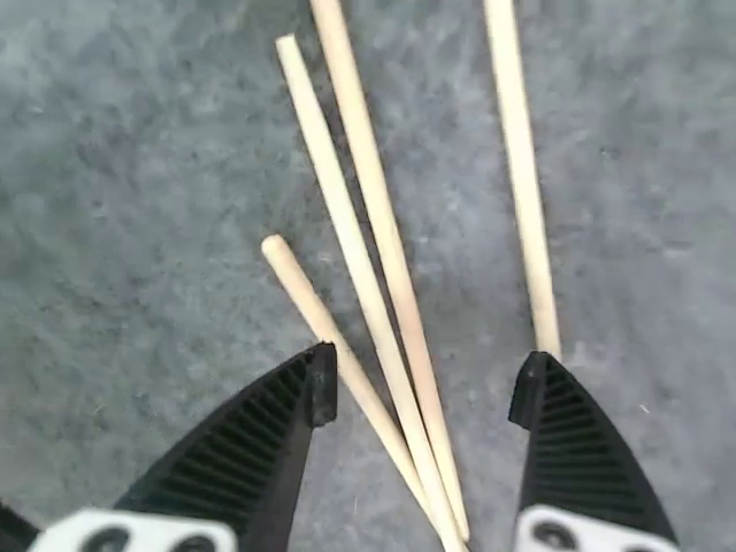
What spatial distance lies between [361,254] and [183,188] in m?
0.044

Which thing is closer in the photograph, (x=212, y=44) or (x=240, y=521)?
(x=240, y=521)

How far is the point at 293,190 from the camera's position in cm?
12.1

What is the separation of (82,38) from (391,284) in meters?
0.085

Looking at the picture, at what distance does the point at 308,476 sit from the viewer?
153 millimetres

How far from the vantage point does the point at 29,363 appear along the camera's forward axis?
138 mm

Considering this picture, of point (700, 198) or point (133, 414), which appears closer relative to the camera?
point (700, 198)

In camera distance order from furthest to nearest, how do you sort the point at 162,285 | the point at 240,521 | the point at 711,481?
the point at 711,481 → the point at 162,285 → the point at 240,521

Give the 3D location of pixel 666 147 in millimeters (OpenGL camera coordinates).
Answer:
(65, 29, -118)

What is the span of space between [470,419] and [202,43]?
0.115 m

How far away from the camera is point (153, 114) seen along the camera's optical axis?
114mm

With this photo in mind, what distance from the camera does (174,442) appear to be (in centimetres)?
14.8

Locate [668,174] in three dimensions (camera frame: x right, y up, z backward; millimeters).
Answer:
(67, 24, -121)

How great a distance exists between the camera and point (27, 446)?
149 millimetres

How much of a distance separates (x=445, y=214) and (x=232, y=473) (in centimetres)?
7.2

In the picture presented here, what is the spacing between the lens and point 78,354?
0.449ft

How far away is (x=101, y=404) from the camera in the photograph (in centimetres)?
14.3

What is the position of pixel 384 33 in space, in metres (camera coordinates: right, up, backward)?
(0.001, 0.051, -0.109)

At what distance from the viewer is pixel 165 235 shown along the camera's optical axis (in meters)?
0.125

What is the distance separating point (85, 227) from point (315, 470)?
0.090 m

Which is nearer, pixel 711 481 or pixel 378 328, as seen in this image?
pixel 378 328

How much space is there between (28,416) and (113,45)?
10.4cm

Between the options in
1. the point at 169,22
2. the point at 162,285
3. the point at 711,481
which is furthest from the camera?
the point at 711,481
